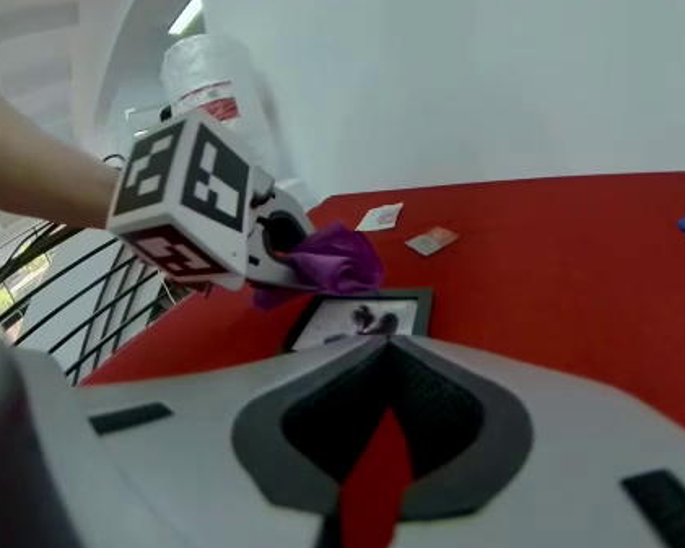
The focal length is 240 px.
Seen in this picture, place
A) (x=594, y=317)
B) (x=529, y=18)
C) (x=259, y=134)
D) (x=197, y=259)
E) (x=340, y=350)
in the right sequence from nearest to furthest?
(x=340, y=350) → (x=197, y=259) → (x=594, y=317) → (x=529, y=18) → (x=259, y=134)

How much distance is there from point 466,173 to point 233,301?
22.41 inches

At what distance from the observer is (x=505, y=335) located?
0.201 m

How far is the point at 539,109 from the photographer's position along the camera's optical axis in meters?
0.338

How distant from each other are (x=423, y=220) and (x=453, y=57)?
37.9cm

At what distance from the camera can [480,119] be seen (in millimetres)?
419

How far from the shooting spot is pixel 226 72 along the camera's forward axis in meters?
0.491

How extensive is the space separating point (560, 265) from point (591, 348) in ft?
0.399

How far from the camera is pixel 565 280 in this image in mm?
212

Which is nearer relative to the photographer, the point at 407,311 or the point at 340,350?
the point at 340,350

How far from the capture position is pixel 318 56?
51.3 cm

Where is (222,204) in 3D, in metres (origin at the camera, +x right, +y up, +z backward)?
(-0.072, 0.038, -0.138)

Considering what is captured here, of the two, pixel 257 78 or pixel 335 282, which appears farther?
pixel 257 78

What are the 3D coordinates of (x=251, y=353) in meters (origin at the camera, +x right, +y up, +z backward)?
(-0.108, -0.096, -0.296)

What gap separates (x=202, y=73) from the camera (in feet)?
1.530

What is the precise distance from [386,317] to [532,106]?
52.9 centimetres

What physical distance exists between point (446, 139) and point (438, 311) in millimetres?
450

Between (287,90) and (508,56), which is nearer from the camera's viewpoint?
(508,56)

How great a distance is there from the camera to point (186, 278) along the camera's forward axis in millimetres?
170

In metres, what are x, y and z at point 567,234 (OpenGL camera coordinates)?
(0.315, 0.039, -0.260)

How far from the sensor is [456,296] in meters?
0.264

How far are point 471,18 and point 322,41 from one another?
393 millimetres

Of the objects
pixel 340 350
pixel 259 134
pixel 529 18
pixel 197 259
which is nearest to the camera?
pixel 340 350
